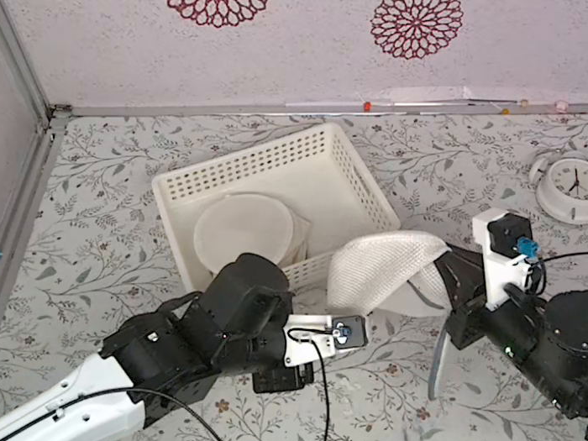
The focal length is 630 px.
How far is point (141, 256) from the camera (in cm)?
102.3
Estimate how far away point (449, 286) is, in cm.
66.5
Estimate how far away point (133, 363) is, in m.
0.518
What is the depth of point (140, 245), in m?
1.042
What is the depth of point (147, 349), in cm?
53.0
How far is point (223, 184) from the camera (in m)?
1.096
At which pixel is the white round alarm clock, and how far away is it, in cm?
(572, 190), 105.6 cm
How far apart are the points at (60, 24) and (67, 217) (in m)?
0.348
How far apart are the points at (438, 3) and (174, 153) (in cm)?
55.8
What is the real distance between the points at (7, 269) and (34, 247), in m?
0.054
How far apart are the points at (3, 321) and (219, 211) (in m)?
0.367
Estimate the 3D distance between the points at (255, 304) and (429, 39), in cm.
77.7
